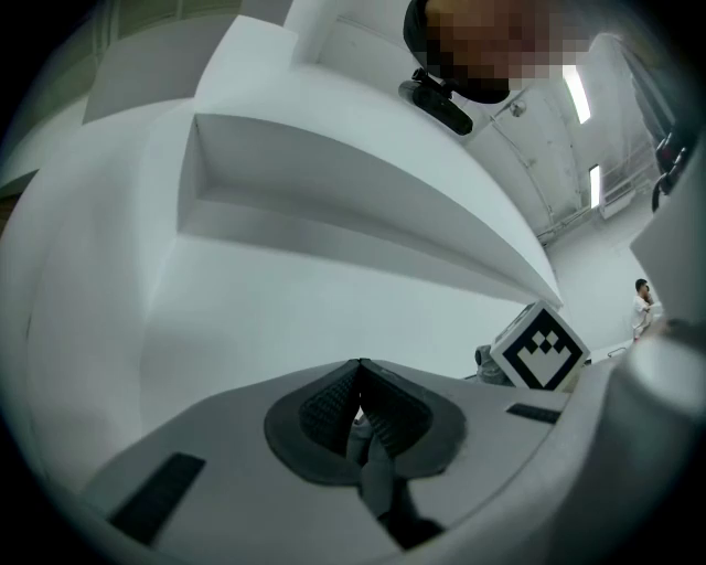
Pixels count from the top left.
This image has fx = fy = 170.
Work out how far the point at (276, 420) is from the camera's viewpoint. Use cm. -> approx. 4.4 cm
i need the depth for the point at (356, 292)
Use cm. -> approx. 33.7 cm
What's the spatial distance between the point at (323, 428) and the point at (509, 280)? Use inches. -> approx. 46.2 in
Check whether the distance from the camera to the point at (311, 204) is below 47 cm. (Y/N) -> Y
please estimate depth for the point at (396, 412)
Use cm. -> approx. 6.6 cm
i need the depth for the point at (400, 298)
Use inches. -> approx. 15.0 in
